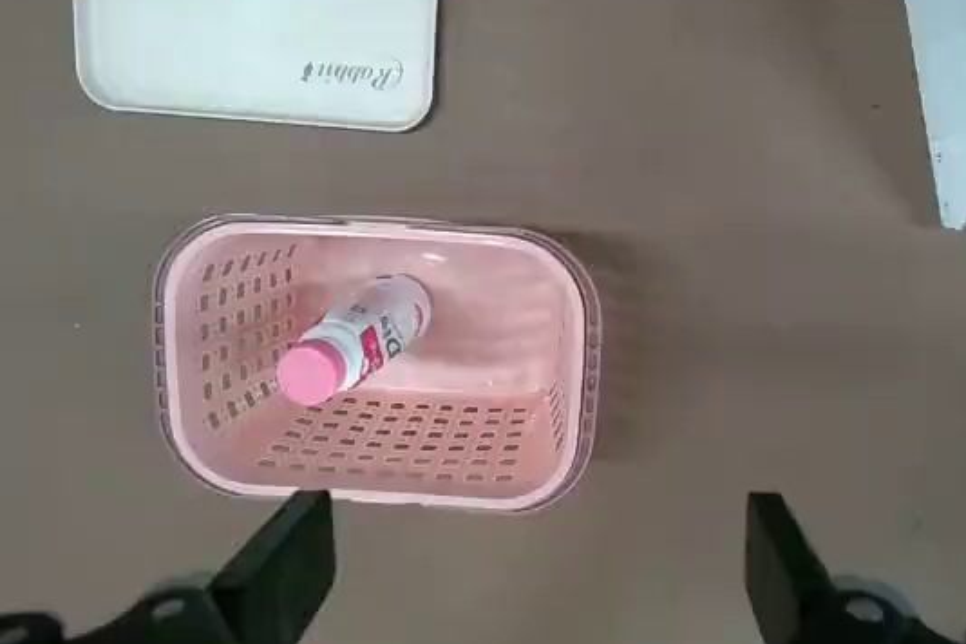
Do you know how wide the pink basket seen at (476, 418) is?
Around 20.1 cm across.
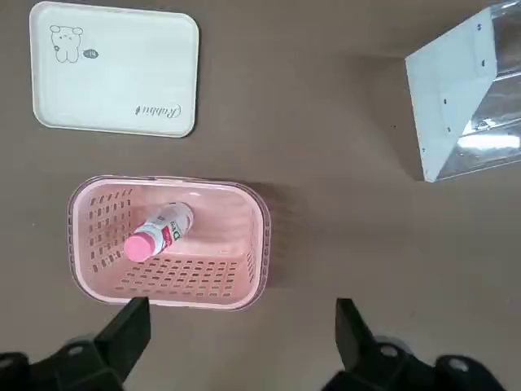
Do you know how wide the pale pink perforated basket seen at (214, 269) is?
Around 20.1 cm across.
